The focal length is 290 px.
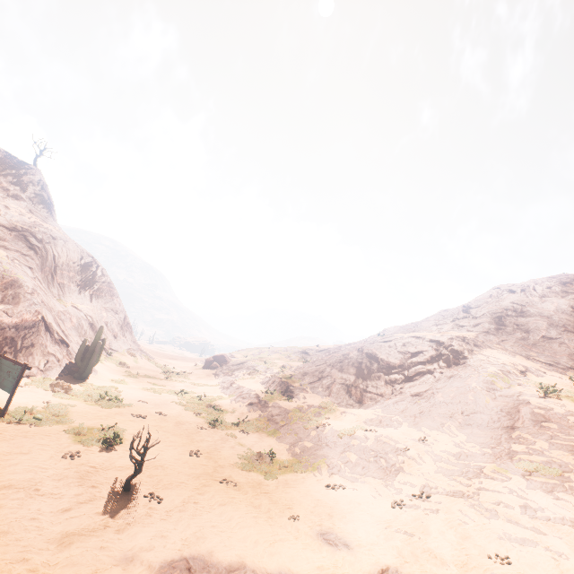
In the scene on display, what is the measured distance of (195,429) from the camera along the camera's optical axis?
16.7 m

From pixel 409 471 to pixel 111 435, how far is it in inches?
504

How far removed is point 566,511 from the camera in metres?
8.33

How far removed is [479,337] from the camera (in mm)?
27531

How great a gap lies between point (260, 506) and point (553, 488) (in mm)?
9681

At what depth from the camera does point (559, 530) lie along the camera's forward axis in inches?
303

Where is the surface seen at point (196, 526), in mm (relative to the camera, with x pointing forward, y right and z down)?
(8125, -2552, 6767)

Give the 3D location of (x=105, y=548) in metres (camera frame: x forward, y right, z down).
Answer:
(6.65, -4.21, 6.06)

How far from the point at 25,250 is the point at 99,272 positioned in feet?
41.6

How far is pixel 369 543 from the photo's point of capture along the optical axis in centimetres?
780

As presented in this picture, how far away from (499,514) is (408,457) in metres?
4.59

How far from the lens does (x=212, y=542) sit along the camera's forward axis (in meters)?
7.54

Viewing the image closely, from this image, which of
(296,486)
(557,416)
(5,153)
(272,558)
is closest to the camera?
(272,558)

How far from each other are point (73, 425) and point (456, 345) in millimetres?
25820

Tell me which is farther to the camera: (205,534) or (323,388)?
(323,388)

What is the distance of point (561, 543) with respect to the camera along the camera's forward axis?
7.27 m

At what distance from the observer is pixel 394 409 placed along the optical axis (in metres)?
19.4

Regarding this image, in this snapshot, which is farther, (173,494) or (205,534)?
(173,494)

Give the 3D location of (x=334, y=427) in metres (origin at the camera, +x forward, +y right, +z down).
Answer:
(17.19, 2.87, 8.41)

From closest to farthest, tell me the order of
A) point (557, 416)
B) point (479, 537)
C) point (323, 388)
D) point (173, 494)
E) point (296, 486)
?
1. point (479, 537)
2. point (173, 494)
3. point (296, 486)
4. point (557, 416)
5. point (323, 388)

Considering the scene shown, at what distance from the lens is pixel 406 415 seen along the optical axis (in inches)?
699

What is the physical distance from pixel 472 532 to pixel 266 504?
244 inches

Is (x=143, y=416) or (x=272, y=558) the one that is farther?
(x=143, y=416)
